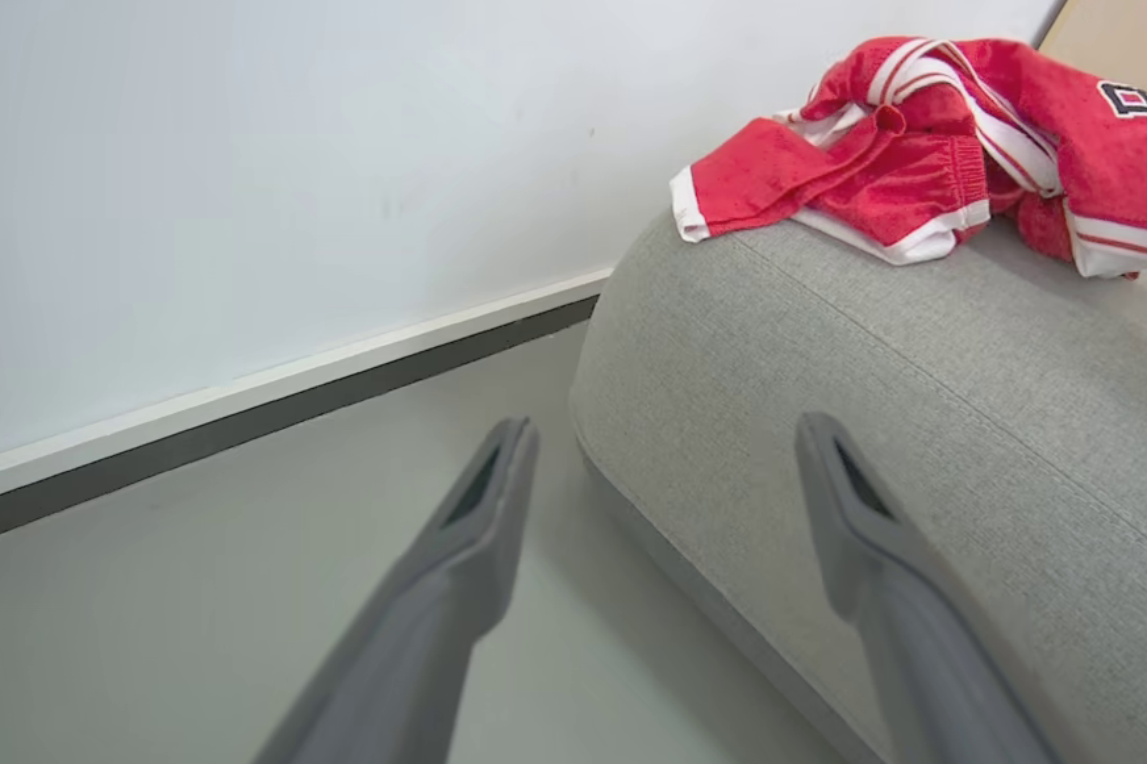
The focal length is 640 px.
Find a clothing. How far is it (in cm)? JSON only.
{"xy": [931, 145], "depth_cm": 37.5}
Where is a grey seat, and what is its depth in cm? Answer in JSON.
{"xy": [1060, 434], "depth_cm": 32.4}
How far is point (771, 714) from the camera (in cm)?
51.4
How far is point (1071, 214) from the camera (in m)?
0.372
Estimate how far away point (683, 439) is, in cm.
43.4
